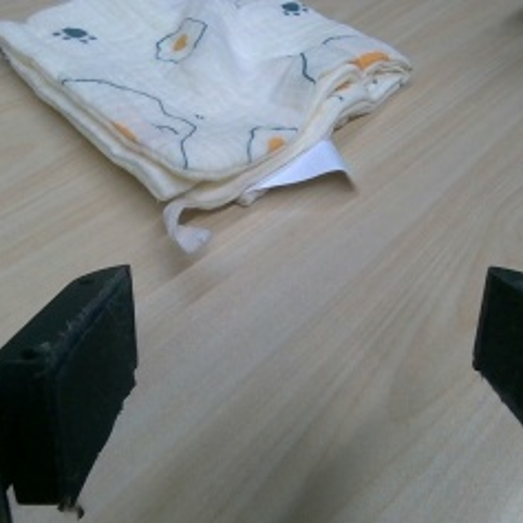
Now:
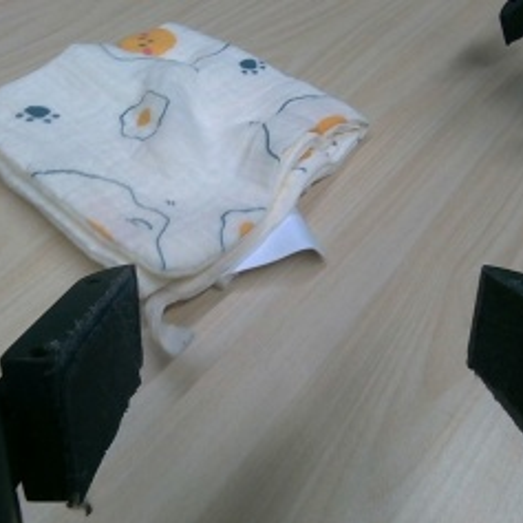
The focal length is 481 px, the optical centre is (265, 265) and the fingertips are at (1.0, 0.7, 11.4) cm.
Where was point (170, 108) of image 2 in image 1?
[207, 32]
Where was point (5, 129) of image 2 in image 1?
[41, 43]
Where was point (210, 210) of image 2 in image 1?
[240, 125]
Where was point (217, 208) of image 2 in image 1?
[247, 124]
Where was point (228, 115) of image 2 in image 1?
[266, 50]
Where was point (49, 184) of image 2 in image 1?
[78, 90]
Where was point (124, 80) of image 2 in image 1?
[163, 10]
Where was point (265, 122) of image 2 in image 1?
[304, 52]
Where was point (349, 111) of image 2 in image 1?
[393, 52]
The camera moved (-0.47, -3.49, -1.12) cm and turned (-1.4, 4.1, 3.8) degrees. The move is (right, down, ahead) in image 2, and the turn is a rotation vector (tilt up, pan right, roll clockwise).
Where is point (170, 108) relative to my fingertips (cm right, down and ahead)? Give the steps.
Same point in image 1: (207, 32)
Lens distortion: small
Without the rotation = (207, 32) rotated by (1.4, -4.1, -3.8) degrees = (155, 20)
Parallax in y = 20 − 108 = -88 px
Pixels from centre = 20 − 265 = -245 px
Depth = (focal length × move down − pixels from centre × move ahead) ÷ parallax = (481 × (-3.49) − (-245) × (-1.12)) ÷ (-88) = (-1678.69 − 274.4) ÷ (-88) = -1953.09 ÷ (-88) = 22.2 cm
Right of the camera = (x − centre x) × depth ÷ focal length = (170 − 265) × 22.2 ÷ 481 = -4.4 cm
Down from the camera = (y − centre y) × depth ÷ focal length = (108 − 265) × 22.2 ÷ 481 = -7.2 cm
From the fingertips = (right, down, depth) − fingertips = (-4.4, -7.2, 22.2) − (1.0, 0.7, 11.4) = (-5.4, -7.9, 10.8) cm
Between the fingers? no
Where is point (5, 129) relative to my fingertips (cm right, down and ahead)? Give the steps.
Same point in image 1: (41, 43)
Lens distortion: small
Without the rotation = (41, 43) rotated by (1.4, -4.1, -3.8) degrees = (-21, 37)
Parallax in y = 37 − 129 = -92 px
Pixels from centre = 37 − 265 = -228 px
Depth = (focal length × move down − pixels from centre × move ahead) ÷ parallax = (481 × (-3.49) − (-228) × (-1.12)) ÷ (-92) = (-1678.69 − 255.36) ÷ (-92) = -1934.05 ÷ (-92) = 21.0 cm
Right of the camera = (x − centre x) × depth ÷ focal length = (5 − 265) × 21.0 ÷ 481 = -11.4 cm
Down from the camera = (y − centre y) × depth ÷ focal length = (129 − 265) × 21.0 ÷ 481 = -5.9 cm
From the fingertips = (right, down, depth) − fingertips = (-11.4, -5.9, 21.0) − (1.0, 0.7, 11.4) = (-12.4, -6.6, 9.6) cm
Between the fingers? no
